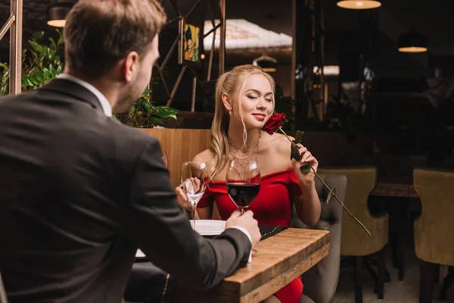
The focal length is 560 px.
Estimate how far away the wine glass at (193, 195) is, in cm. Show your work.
Opposite edges: (195, 161), (194, 228)
Actual size ~ 21.8 cm
Size in the image = sqrt((195 - 194)**2 + (228 - 161)**2) = 67 px
Distance from the camera = focal length * actual size / size in the image = 560 * 21.8 / 67 = 182.2 cm
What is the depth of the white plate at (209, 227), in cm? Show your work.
Opposite edges: (190, 224), (225, 224)
Actual size ~ 11.8 cm
Size in the image = 225 - 190 = 35 px
Distance from the camera = focal length * actual size / size in the image = 560 * 11.8 / 35 = 188.8 cm
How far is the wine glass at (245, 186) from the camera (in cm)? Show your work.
Opposite edges: (245, 160), (242, 213)
Actual size ~ 16.7 cm
Size in the image = sqrt((245 - 242)**2 + (213 - 160)**2) = 53 px
Distance from the camera = focal length * actual size / size in the image = 560 * 16.7 / 53 = 176.5 cm
